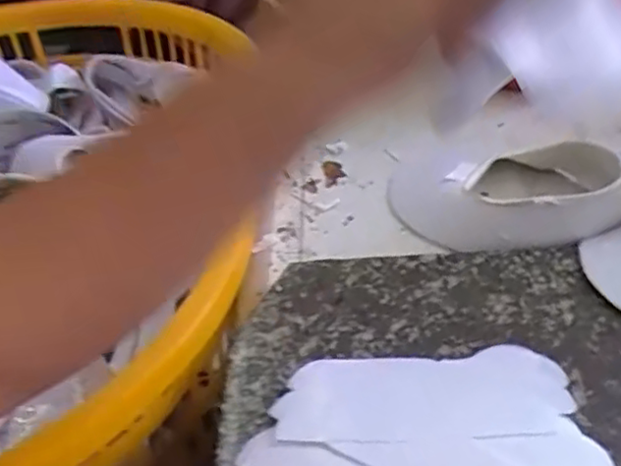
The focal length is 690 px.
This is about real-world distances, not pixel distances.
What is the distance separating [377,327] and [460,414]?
0.263ft

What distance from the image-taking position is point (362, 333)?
16.74 inches

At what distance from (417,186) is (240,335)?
7.65 inches

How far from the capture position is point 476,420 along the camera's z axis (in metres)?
0.366

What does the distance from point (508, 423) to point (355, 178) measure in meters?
0.259

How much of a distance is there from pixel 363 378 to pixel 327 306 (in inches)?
2.52

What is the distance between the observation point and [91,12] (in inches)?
30.39

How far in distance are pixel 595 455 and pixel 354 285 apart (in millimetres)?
178

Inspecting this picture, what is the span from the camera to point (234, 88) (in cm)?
26.0

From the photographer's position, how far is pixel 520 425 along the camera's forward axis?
1.174 feet

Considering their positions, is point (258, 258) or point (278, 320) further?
point (258, 258)

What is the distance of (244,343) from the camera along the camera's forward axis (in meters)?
0.430

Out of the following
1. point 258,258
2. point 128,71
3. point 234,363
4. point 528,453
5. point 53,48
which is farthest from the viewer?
point 53,48

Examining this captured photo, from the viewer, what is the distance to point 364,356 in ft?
1.358

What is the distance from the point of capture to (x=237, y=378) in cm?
40.9

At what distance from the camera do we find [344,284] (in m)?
0.454

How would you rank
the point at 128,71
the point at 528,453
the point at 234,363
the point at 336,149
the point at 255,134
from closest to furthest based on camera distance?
1. the point at 255,134
2. the point at 528,453
3. the point at 234,363
4. the point at 336,149
5. the point at 128,71

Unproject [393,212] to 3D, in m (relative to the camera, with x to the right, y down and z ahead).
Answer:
(0.065, -0.016, 0.539)

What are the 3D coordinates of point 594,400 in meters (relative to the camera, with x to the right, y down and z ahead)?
(0.159, 0.094, 0.381)

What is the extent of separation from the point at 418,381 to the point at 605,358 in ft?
0.372

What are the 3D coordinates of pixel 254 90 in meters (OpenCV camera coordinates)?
(-0.022, -0.055, 0.266)

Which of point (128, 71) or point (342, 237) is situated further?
point (128, 71)

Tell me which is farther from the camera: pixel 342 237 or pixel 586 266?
pixel 342 237
